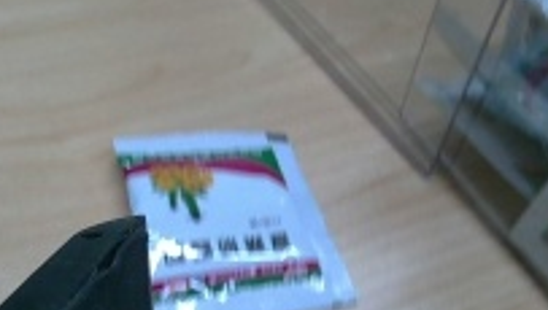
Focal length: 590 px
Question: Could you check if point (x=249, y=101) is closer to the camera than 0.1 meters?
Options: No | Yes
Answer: No

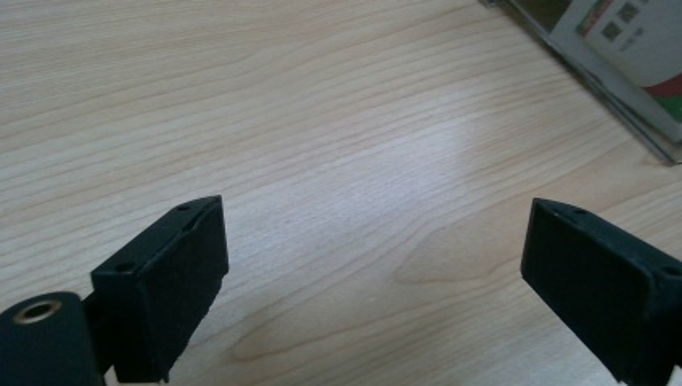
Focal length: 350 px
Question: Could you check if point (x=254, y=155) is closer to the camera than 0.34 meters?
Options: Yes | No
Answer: Yes

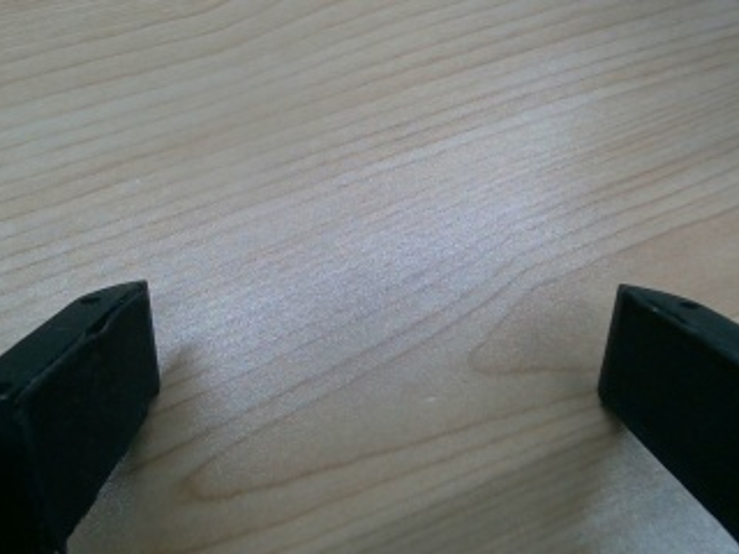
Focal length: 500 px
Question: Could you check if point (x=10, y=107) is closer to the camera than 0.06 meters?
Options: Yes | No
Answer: No

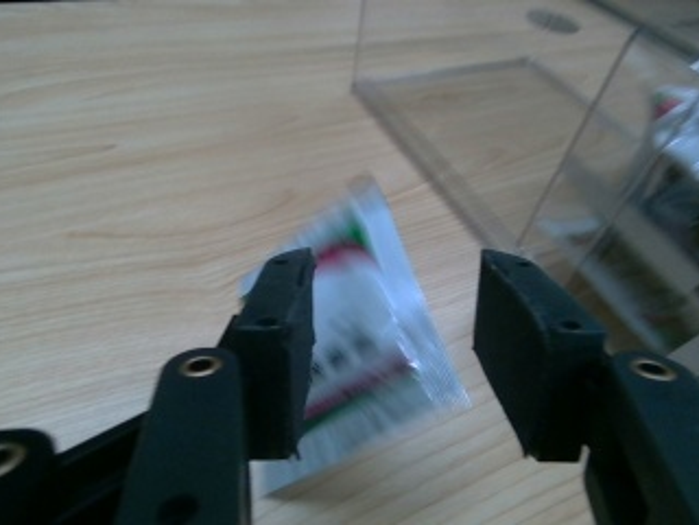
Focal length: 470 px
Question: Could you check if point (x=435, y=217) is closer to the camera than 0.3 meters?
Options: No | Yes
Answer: Yes

